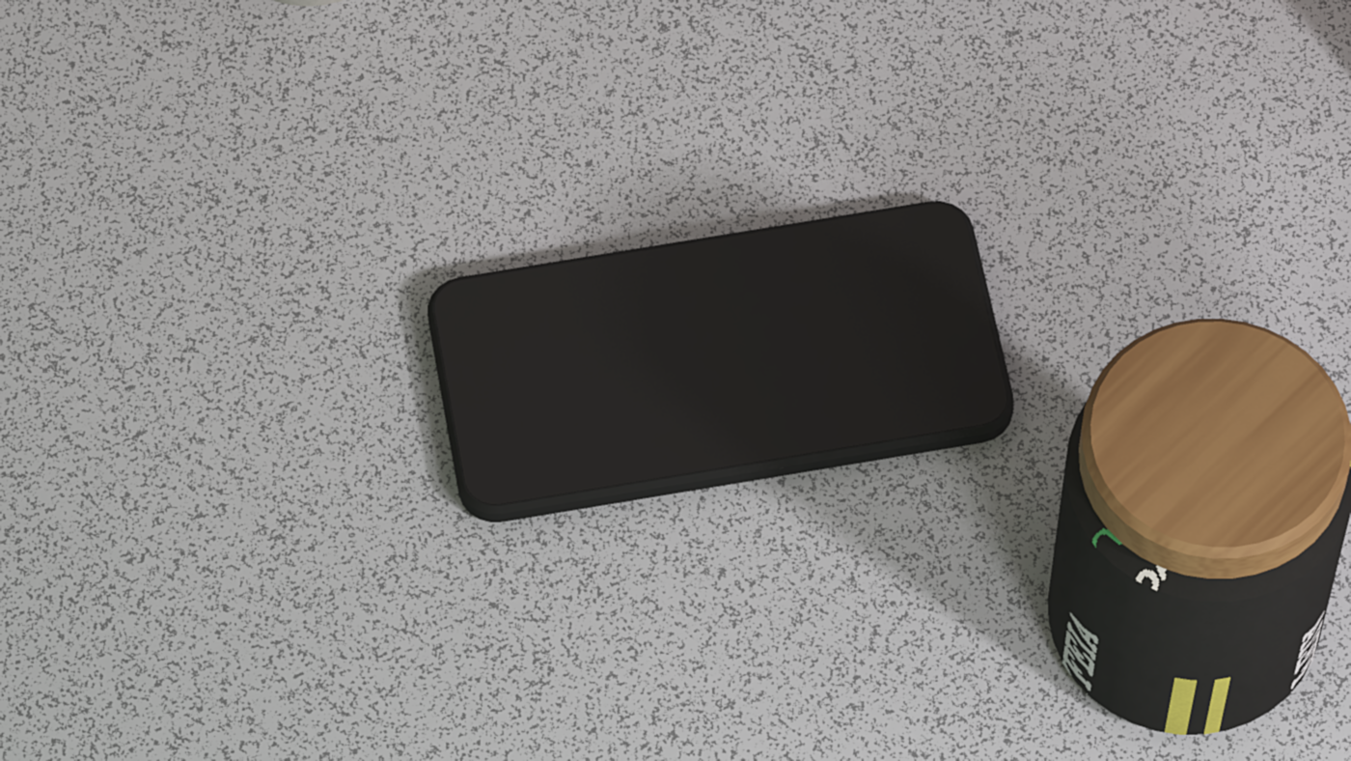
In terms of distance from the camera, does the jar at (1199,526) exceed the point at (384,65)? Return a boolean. false
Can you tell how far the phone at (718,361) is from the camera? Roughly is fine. around 1.3 metres
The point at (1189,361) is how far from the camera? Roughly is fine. around 1.2 metres
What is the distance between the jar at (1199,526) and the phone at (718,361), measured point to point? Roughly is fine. around 0.2 metres
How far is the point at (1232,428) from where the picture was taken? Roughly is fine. around 1.2 metres
